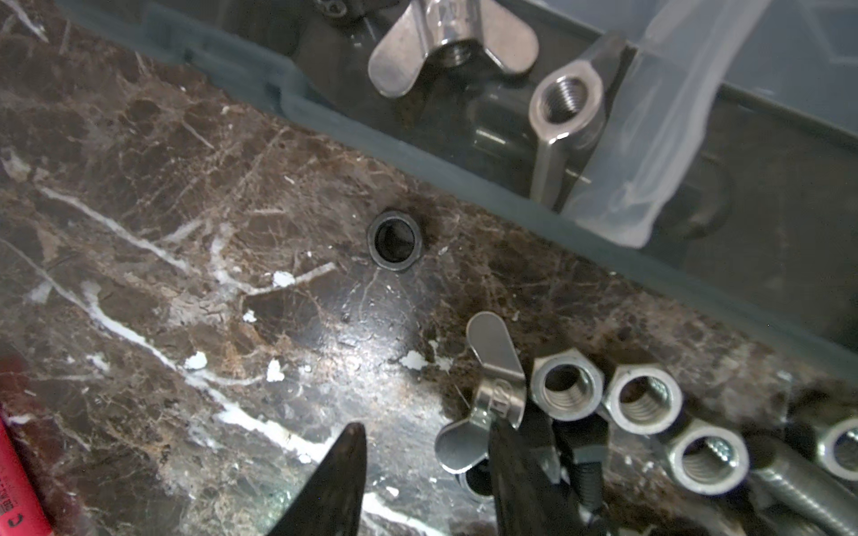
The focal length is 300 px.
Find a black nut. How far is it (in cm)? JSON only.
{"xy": [394, 237], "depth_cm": 11.9}
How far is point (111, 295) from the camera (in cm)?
14.1
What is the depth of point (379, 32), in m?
0.109
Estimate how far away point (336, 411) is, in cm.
13.2
